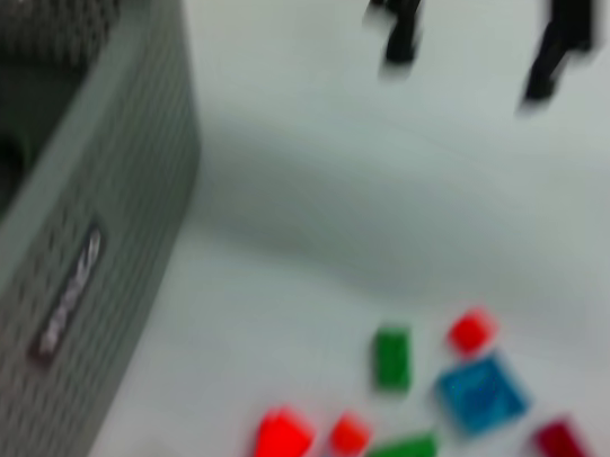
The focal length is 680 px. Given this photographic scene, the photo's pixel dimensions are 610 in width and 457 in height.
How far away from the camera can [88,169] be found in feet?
0.742

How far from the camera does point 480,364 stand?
323 millimetres

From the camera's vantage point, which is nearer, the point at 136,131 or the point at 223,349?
the point at 136,131

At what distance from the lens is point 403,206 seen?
38.2cm

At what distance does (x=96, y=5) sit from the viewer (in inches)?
14.62

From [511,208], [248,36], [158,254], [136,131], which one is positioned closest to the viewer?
[136,131]

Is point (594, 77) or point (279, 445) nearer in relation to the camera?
point (279, 445)

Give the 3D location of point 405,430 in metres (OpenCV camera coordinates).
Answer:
(0.046, 0.093, 0.316)

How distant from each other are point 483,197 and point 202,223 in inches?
6.14

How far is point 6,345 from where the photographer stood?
19.9 centimetres

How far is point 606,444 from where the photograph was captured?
12.38 inches

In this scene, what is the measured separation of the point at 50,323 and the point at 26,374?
0.018 metres

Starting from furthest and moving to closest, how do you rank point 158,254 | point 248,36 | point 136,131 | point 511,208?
point 248,36
point 511,208
point 158,254
point 136,131

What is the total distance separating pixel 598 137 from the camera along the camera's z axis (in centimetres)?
41.1

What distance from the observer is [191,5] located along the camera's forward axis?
1.536ft

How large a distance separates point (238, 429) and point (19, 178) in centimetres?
18.3

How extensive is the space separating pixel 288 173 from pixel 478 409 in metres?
0.164

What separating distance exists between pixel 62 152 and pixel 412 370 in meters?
0.199

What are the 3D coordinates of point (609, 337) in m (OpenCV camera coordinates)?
(0.149, 0.054, 0.343)

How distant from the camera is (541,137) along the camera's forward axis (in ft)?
1.346

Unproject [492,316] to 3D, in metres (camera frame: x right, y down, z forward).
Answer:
(0.094, 0.044, 0.347)

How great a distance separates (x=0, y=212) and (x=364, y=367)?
20.6cm
